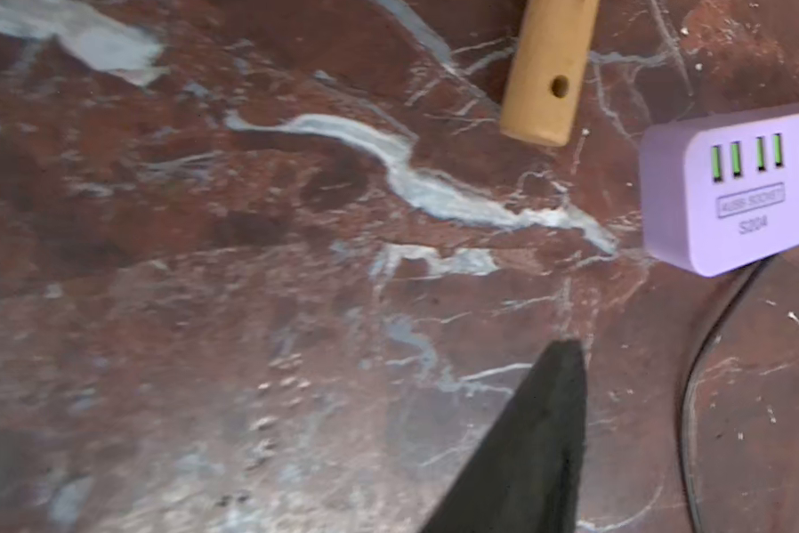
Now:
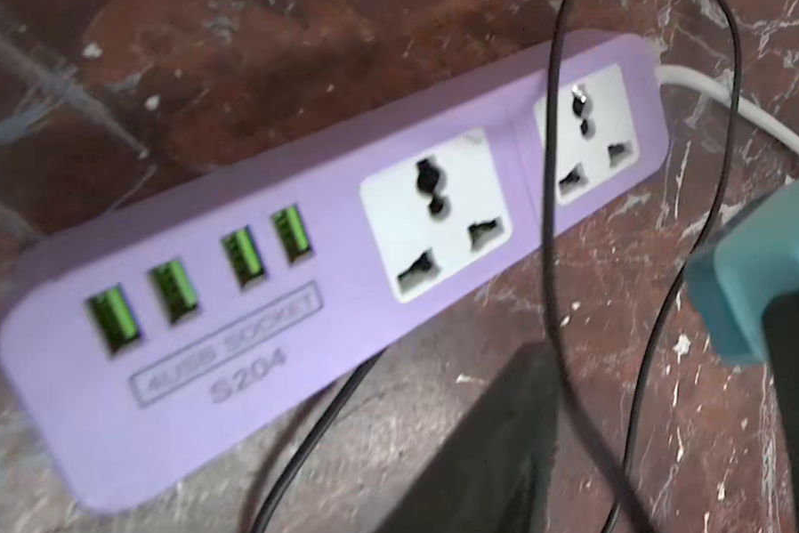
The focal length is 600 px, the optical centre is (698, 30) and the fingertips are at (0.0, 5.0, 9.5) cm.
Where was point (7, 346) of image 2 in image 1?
[687, 156]
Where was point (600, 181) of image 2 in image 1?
out of view
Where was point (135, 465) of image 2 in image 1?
[712, 250]
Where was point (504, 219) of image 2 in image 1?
out of view
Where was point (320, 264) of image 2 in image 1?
[786, 174]
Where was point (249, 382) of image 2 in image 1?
[752, 229]
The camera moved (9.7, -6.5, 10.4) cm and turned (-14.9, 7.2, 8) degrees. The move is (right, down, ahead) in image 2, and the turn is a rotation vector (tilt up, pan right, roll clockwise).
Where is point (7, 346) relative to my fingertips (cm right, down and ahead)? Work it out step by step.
Match in image 1: (687, 156)
Lens distortion: small
Without the rotation = (687, 156) rotated by (14.9, -7.2, -8) degrees = (619, 4)
Disparity in x = 619 - 7 = 612 px
Pixels from centre = 619 - 698 = -79 px
Depth = (focal length × move right - pixels from centre × move ahead) / disparity = (600 × 9.7 - (-79) × 10.4) / 612 = (5820 - (-821.6)) / 612 = 6641.6 / 612 = 10.9 cm
Right of the camera ≈ -12.6 cm
Down from the camera ≈ 5.5 cm
From the fingertips = (right, down, depth) - fingertips = (-12.6, 5.5, 10.9) - (0.0, 5.0, 9.5) = (-12.6, 0.5, 1.4) cm
Is that point where the fingertips would close? no
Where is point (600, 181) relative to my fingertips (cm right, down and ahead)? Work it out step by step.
Match in image 1: out of view, so can't triangulate
Depth by eye ≈ 19.8 cm
Right of the camera ≈ -3.2 cm
Down from the camera ≈ 4.7 cm
From the fingertips = (right, down, depth) - fingertips = (-3.2, 4.7, 19.8) - (0.0, 5.0, 9.5) = (-3.2, -0.3, 10.3) cm
Is that point where the fingertips would close? no
